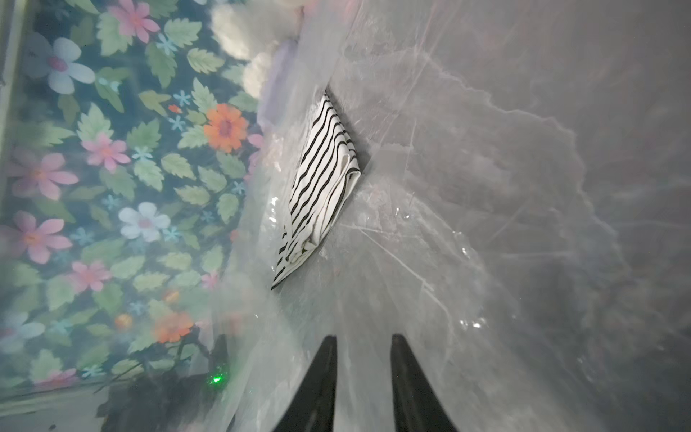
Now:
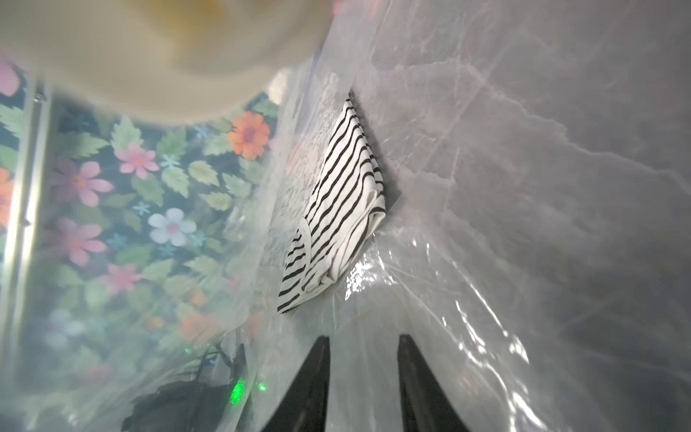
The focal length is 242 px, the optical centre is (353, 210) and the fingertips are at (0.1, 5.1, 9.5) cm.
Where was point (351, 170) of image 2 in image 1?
[327, 146]
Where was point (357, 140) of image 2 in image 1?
[330, 119]
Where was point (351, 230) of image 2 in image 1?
[329, 195]
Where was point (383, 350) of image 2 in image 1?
[356, 298]
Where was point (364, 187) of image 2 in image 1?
[338, 155]
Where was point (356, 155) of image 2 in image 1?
[330, 132]
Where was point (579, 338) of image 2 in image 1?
[498, 246]
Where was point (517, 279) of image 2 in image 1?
[458, 214]
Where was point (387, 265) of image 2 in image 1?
[358, 226]
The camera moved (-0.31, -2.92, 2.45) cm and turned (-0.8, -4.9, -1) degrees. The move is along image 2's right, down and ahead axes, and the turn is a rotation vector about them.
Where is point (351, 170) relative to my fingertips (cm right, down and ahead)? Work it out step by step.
Match in image 1: (327, 146)
Lens distortion: small, but non-square pixels can throw off triangulation
Depth by eye ≈ 25.2 cm
Right of the camera ≈ -0.2 cm
Down from the camera ≈ -3.9 cm
Offset = (right, down, depth) − fingertips = (-0.2, -3.9, 25.2) − (0.1, 5.1, 9.5) = (-0.3, -9.0, 15.7) cm
Between the fingers? no
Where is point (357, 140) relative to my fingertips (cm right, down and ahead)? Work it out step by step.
Match in image 1: (330, 119)
Lens distortion: small, but non-square pixels can throw off triangulation
Depth by eye ≈ 25.3 cm
Right of the camera ≈ 0.3 cm
Down from the camera ≈ -6.9 cm
Offset = (right, down, depth) − fingertips = (0.3, -6.9, 25.3) − (0.1, 5.1, 9.5) = (0.2, -12.0, 15.8) cm
Between the fingers? no
